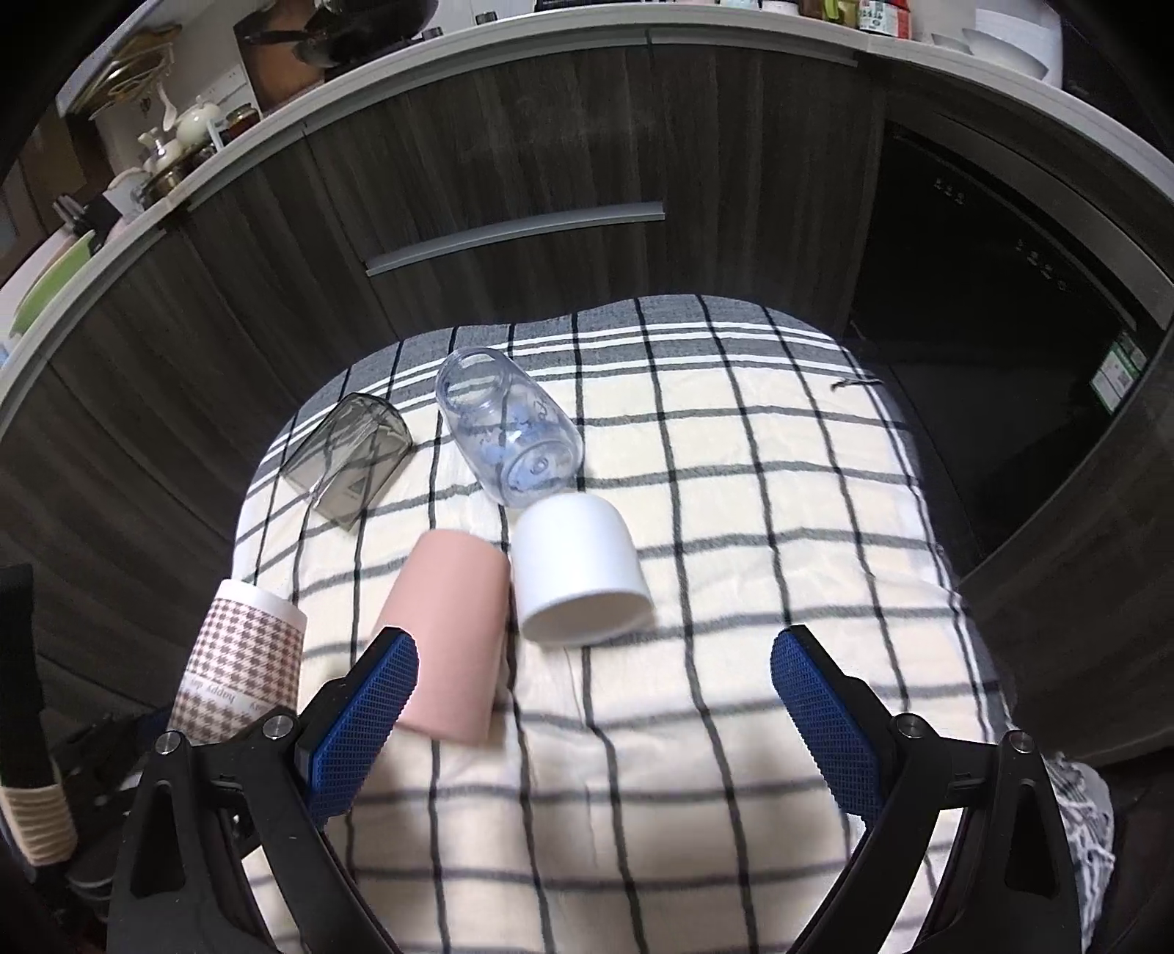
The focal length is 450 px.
**Question:** If the gripper always grabs whichever remaining object is closest to the camera, would it grab the pink cup @ (x=450, y=594) earlier than the brown houndstooth paper cup @ (x=242, y=671)?
**Answer:** No.

**Question:** If this photo were mirrored top-to-bottom, would the white cup @ (x=580, y=591) appear on the left or right of the brown houndstooth paper cup @ (x=242, y=671)?
**Answer:** Right.

**Question:** Is pulling the brown houndstooth paper cup @ (x=242, y=671) to the left in the photo a way to move it away from the pink cup @ (x=450, y=594)?
**Answer:** Yes.

**Question:** Suppose we store range-from-camera for the pink cup @ (x=450, y=594) and the brown houndstooth paper cup @ (x=242, y=671). Which gets the minimum of the two ranges, the pink cup @ (x=450, y=594) or the brown houndstooth paper cup @ (x=242, y=671)?
**Answer:** The brown houndstooth paper cup.

